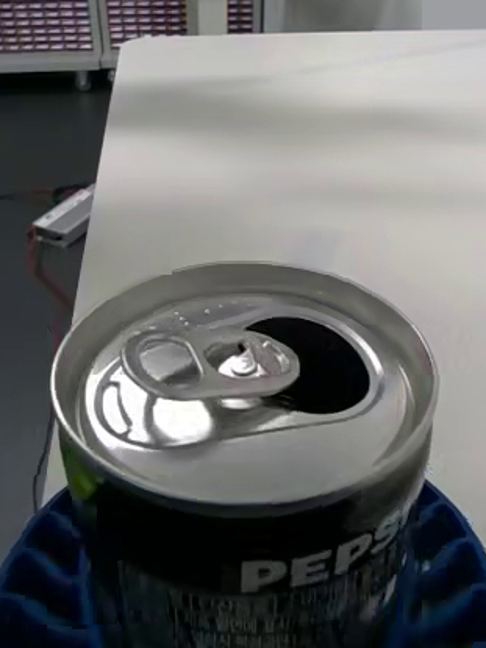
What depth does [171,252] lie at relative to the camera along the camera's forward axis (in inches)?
12.05

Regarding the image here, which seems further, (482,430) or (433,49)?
(433,49)

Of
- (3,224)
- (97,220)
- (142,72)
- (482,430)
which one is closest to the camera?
(482,430)

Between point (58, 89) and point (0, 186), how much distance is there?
4.029 feet

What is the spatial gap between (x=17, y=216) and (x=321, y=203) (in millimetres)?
1907

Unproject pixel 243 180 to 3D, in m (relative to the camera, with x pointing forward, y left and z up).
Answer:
(0.377, 0.000, 0.090)

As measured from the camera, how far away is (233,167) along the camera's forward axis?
390mm

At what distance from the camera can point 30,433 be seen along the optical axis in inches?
50.70

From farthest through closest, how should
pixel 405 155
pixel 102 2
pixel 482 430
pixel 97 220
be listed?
pixel 102 2
pixel 405 155
pixel 97 220
pixel 482 430

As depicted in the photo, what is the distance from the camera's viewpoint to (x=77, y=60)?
311.7 centimetres

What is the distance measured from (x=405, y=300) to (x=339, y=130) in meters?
0.22

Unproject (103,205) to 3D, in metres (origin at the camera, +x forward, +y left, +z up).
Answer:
(0.349, 0.080, 0.069)

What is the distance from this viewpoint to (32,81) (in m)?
3.28

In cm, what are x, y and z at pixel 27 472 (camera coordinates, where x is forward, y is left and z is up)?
(120.6, 41.7, -28.5)

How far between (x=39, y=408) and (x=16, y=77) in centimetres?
261.3

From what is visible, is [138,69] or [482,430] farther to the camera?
[138,69]

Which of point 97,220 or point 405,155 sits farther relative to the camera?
point 405,155

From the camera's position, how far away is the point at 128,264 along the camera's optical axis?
0.30 metres

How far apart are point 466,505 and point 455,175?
256mm

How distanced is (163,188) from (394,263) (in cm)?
14.9

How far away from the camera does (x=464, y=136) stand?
0.44 metres

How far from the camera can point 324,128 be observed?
1.477 feet

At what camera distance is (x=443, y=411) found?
0.22m
